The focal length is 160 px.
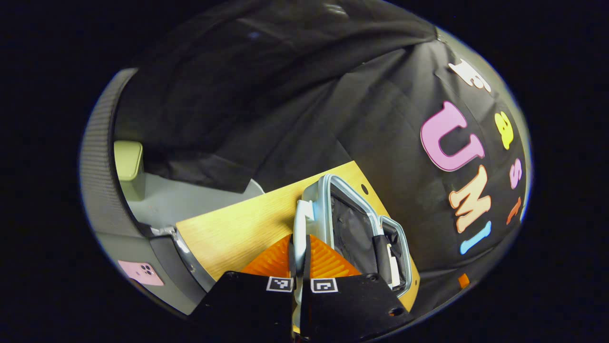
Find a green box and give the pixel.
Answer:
[128,160]

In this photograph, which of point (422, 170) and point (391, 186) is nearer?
point (422, 170)

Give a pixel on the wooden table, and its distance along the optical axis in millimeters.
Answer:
[229, 229], 156 millimeters

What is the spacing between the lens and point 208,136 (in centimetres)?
55.2

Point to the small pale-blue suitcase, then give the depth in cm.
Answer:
[328,200], 19.9 cm

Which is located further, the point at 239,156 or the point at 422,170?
the point at 239,156

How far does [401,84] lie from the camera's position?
492 mm

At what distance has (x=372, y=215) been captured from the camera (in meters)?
0.331

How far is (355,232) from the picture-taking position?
268 mm

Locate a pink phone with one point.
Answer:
(142, 273)

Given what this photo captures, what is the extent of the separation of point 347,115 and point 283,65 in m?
0.408

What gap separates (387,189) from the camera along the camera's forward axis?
0.673 meters

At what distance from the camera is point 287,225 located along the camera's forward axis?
0.217 m

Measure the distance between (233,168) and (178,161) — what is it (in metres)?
0.339

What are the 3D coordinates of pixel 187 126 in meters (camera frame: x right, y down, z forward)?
(-0.462, -0.218, 0.441)

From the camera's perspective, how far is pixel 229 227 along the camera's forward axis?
0.157m

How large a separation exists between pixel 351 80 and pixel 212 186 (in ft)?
3.425

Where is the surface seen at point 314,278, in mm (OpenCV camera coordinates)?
(5, 66, 67)

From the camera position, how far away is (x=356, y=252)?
23.3 cm

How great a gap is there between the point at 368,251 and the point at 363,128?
61.7 centimetres

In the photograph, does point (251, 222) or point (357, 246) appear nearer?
point (251, 222)
